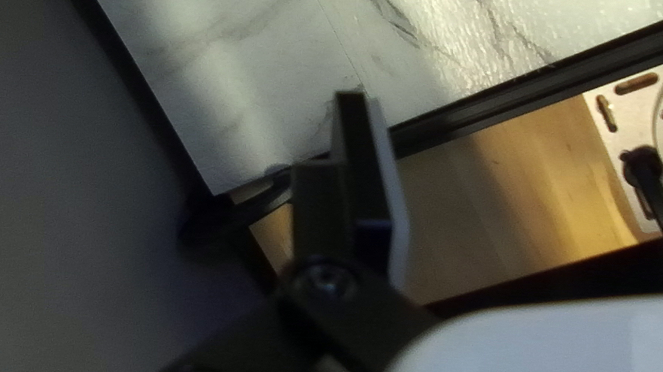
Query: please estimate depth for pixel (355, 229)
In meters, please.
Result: 0.113 m
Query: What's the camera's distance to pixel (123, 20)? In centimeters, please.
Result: 61.2 cm
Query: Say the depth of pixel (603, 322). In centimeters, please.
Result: 8.4 cm
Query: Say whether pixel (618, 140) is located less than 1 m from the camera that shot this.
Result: yes
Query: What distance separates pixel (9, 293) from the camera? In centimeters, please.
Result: 48.3 cm
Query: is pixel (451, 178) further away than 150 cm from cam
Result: no
